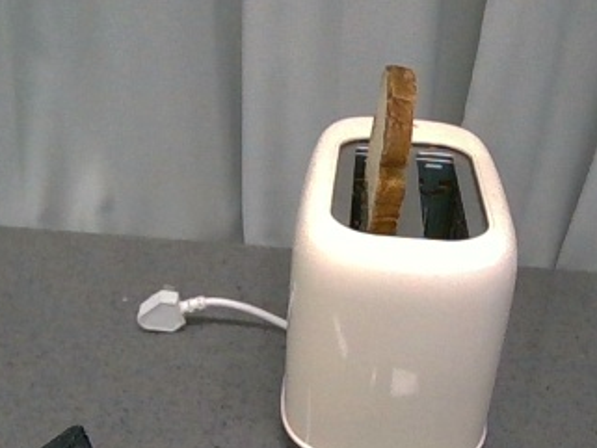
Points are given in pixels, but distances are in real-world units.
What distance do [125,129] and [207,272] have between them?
0.511ft

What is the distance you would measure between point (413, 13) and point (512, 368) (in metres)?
0.303

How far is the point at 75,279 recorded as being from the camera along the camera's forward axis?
2.218 ft

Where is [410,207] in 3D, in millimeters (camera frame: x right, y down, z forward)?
(67, -9, 446)

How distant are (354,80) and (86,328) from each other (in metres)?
0.310

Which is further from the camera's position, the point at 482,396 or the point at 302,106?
the point at 302,106

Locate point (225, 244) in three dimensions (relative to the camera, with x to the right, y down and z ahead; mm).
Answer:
(-71, 21, 740)

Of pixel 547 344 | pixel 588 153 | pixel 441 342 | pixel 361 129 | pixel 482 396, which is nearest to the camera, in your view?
pixel 441 342

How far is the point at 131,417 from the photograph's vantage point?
1.676ft

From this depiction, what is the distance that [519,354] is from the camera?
0.590 m

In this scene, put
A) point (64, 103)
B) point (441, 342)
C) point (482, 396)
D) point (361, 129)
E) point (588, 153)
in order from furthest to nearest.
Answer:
point (64, 103), point (588, 153), point (361, 129), point (482, 396), point (441, 342)

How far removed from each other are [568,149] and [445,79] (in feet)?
0.416

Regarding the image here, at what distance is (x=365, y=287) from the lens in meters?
0.398

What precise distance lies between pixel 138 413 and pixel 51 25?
14.25 inches

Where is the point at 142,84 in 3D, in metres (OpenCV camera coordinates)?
(-0.140, -0.123, 0.695)

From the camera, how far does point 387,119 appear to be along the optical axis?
1.319 ft

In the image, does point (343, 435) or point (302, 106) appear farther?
point (302, 106)

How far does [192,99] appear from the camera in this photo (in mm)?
697

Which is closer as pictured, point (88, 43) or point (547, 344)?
point (547, 344)

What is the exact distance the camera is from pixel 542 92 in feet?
2.102

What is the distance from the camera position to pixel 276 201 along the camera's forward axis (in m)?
0.723

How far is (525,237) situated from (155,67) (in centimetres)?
37.5

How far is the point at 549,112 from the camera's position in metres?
0.654
